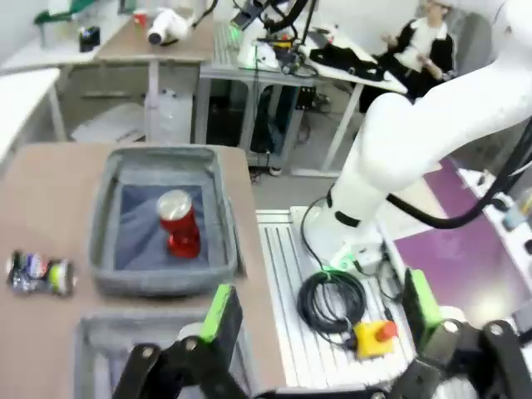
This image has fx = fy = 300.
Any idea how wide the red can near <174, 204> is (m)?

Something like 0.048 meters.

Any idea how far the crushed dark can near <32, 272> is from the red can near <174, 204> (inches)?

The distance is about 10.5 inches.

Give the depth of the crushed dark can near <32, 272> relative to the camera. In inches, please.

Maybe 14.3 inches.

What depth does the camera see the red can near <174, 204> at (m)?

The red can near <174, 204> sits about 0.413 meters away.

